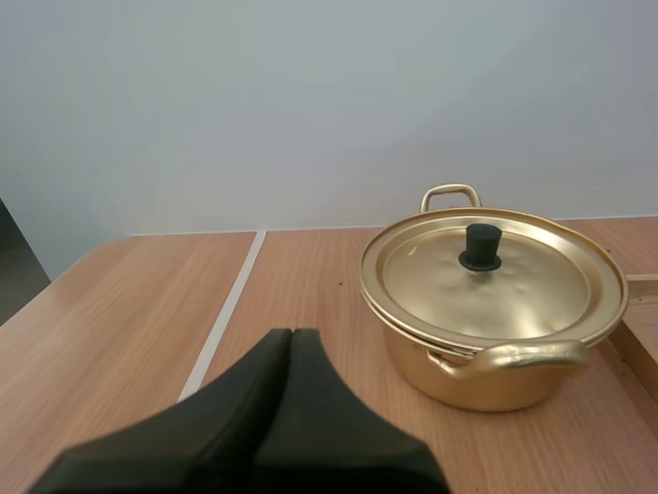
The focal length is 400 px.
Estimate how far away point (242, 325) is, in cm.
35.3
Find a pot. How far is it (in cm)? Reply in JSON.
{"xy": [491, 301], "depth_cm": 24.1}
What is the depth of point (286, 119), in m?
0.436
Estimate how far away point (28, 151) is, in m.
0.478
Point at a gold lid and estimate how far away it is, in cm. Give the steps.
Position in the image: (556, 287)
Edges: (379, 234), (609, 332)
Size in the image = √((609 − 379)² + (332 − 234)²) = 250 px
Real size ≈ 16.8 cm
Depth = focal length × real size / size in the image = 400 × 16.8 / 250 = 26.9 cm
